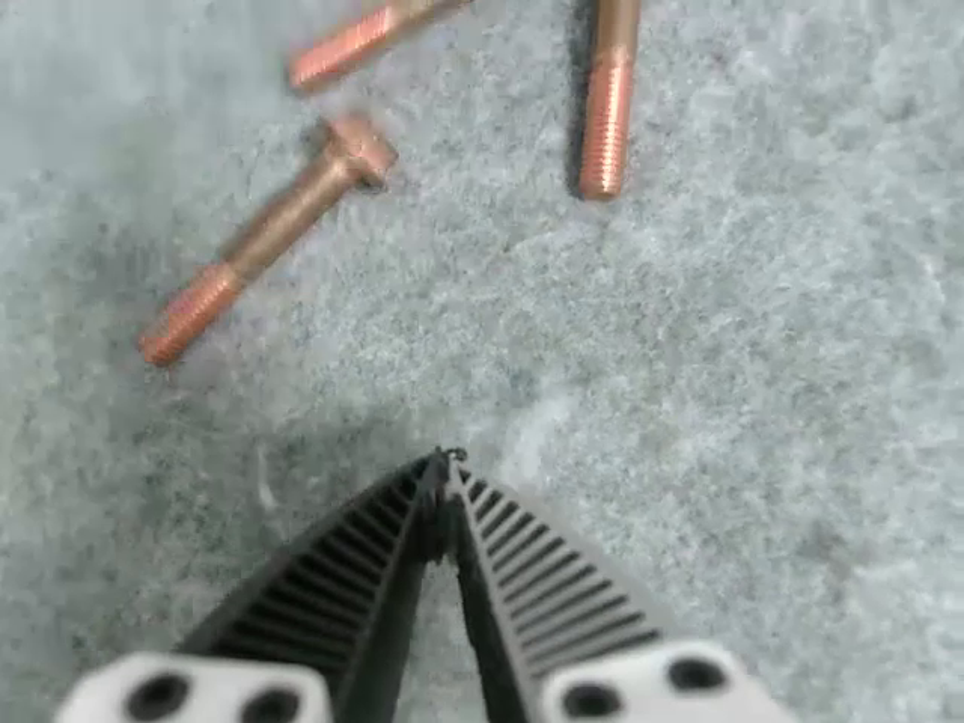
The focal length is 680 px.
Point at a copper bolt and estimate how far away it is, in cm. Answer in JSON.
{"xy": [356, 157], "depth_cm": 15.2}
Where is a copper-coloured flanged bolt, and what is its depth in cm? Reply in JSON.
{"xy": [366, 36], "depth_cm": 15.7}
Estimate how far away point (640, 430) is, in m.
0.137
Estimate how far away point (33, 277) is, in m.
0.167
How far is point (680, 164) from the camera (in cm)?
14.2
